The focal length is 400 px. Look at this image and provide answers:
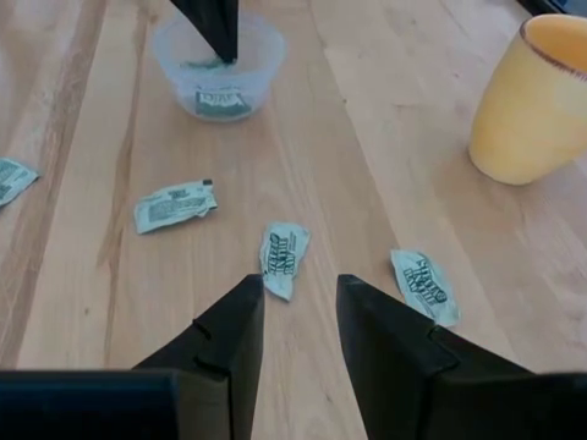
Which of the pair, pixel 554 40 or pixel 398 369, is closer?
pixel 398 369

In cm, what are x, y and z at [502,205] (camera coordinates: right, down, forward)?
(16.1, -1.1, 31.9)

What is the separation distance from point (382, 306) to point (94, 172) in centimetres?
26.2

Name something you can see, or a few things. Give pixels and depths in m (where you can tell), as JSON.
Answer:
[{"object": "packet", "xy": [223, 100], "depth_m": 0.321}, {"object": "clear cup", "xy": [174, 50]}]

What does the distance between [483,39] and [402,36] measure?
10.2 cm

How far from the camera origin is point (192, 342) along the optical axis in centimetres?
6.5

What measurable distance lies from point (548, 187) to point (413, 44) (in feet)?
0.737

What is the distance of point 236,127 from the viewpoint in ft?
1.092

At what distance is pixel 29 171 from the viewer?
0.270m

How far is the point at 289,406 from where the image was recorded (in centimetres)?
20.5

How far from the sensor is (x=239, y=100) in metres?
0.325

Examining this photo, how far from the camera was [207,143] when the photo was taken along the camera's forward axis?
316mm

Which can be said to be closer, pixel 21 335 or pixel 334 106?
pixel 21 335

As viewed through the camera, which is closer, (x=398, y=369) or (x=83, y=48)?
(x=398, y=369)

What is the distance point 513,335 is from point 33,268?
29.8 centimetres

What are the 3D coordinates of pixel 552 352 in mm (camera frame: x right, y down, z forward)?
(155, 80, 248)

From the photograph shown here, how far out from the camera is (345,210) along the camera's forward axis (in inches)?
11.54

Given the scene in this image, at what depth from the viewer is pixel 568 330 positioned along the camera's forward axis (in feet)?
0.849
